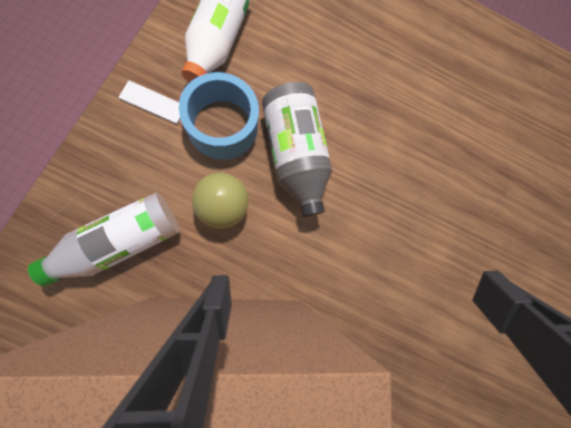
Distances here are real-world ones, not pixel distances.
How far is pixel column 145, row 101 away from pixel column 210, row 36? 12 centimetres.
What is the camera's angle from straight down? 12 degrees.
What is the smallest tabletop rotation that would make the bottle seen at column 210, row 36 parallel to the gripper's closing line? 71 degrees.
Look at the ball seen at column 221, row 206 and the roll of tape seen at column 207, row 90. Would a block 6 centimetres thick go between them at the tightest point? No.
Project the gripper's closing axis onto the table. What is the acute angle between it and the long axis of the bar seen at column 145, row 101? 23 degrees.
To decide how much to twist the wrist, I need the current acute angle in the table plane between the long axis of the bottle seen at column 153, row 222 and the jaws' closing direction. 28 degrees.
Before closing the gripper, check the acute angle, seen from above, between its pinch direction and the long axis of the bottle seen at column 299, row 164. 79 degrees.
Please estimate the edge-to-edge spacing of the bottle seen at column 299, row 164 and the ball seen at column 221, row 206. 4 centimetres.
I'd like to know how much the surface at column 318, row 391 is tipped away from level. 0 degrees.
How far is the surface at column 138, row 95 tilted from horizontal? 0 degrees.
